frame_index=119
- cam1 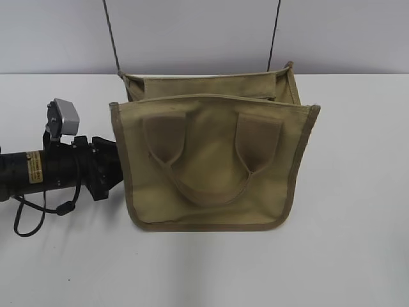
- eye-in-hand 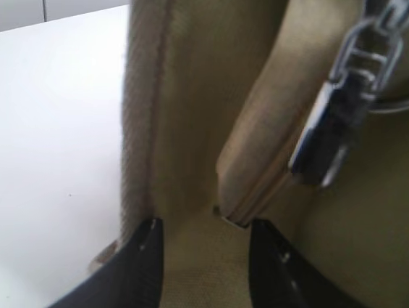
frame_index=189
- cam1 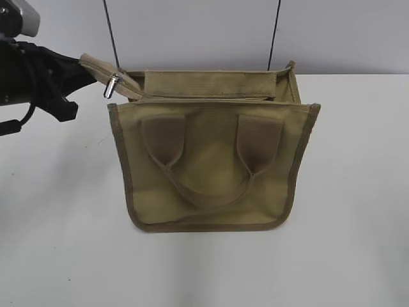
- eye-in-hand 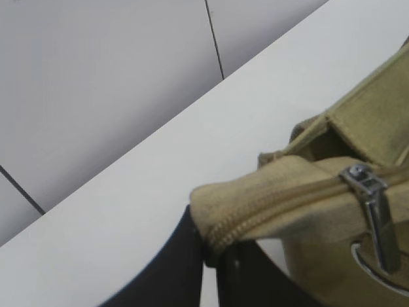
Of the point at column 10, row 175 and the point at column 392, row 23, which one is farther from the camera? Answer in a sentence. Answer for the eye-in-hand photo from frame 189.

Between the point at column 392, row 23 and the point at column 10, row 175, the greater distance from the camera belongs to the point at column 392, row 23.

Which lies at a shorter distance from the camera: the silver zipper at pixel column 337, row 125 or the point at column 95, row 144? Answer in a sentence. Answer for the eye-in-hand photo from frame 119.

The nearer to the camera, of the silver zipper at pixel column 337, row 125 and the point at column 95, row 144, is the silver zipper at pixel column 337, row 125.

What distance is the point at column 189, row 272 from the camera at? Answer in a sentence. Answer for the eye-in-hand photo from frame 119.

Looking through the camera, the point at column 189, row 272 is about 14.6 centimeters away.

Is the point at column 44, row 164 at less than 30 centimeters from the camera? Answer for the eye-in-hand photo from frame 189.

no

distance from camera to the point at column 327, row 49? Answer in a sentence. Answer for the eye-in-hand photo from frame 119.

The distance from the camera to the point at column 327, row 49 is 7.8 centimeters.

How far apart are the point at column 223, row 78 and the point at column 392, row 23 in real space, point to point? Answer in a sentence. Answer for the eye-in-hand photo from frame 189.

The distance of the point at column 223, row 78 from the point at column 392, row 23 is about 29.8 centimeters.

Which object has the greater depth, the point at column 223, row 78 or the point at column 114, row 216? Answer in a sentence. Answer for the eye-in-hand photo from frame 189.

Comparing the point at column 223, row 78 with the point at column 114, row 216, the object at greater depth is the point at column 223, row 78.

